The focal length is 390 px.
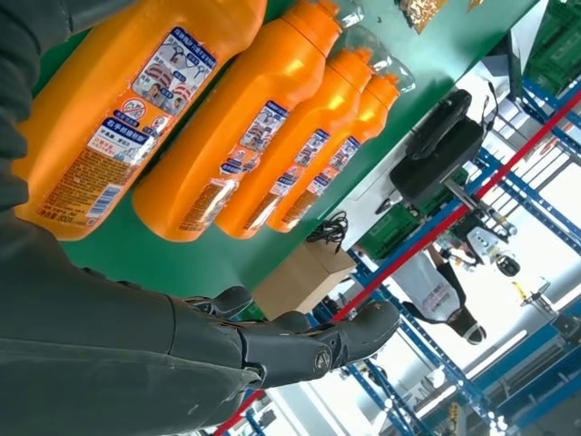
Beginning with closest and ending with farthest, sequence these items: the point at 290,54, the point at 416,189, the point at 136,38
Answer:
the point at 136,38
the point at 290,54
the point at 416,189

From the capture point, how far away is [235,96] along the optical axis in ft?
1.175

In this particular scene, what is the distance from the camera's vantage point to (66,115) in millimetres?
253

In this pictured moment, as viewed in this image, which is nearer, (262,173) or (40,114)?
(40,114)

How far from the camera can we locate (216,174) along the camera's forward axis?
38.6 cm

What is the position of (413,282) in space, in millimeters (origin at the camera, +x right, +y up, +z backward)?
(927, -489, -2918)

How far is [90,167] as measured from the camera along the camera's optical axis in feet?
0.894

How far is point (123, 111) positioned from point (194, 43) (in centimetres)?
6.7

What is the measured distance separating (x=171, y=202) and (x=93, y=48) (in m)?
0.161

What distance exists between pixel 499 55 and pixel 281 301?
2.392ft

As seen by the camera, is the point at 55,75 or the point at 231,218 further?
the point at 231,218

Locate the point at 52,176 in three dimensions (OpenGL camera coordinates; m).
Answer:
(-0.159, 0.028, -0.262)

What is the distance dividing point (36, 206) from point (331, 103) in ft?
1.015

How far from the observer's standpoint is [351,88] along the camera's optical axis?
0.451 m

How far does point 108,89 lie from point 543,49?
2608 mm

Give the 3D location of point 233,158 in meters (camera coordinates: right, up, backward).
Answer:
(-0.055, 0.058, -0.385)

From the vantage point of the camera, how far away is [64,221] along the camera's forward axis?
285 mm

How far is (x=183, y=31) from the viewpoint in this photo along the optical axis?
0.850 ft

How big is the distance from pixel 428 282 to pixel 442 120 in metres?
2.248

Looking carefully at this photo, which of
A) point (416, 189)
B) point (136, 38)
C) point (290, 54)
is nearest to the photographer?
point (136, 38)

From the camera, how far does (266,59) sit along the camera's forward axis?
0.347 m

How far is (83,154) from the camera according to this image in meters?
0.265

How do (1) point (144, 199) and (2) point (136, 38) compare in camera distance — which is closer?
(2) point (136, 38)
